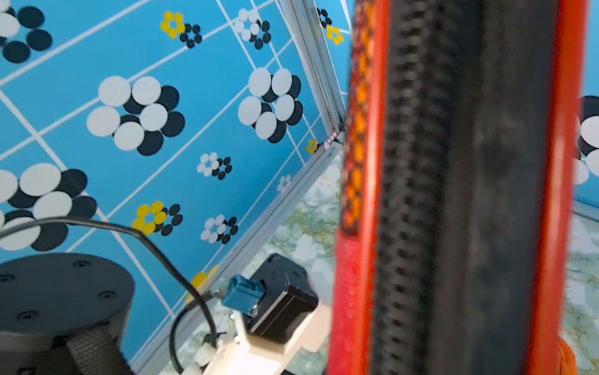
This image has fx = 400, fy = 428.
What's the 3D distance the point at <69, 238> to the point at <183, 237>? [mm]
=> 153mm
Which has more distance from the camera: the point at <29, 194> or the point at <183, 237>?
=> the point at <183, 237>
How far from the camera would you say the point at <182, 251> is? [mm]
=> 703mm
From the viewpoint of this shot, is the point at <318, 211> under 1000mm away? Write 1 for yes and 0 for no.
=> 1
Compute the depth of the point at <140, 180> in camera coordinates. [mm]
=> 615mm
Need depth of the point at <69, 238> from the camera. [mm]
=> 581mm
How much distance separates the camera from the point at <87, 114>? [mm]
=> 535mm
